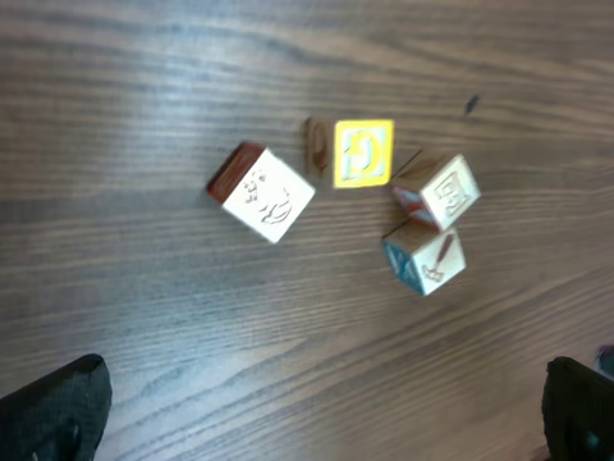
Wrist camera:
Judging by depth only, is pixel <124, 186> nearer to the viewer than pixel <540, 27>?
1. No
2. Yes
2
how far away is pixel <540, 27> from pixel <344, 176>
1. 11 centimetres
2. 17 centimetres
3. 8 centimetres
2
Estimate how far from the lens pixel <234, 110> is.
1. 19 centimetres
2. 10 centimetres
1
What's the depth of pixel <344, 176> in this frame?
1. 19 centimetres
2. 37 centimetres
1
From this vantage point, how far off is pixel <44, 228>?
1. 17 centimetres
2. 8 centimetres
1
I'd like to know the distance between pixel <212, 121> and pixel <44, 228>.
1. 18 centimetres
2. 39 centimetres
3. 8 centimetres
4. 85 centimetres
3
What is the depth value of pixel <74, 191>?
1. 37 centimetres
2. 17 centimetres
2
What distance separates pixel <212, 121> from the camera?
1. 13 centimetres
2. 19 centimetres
2
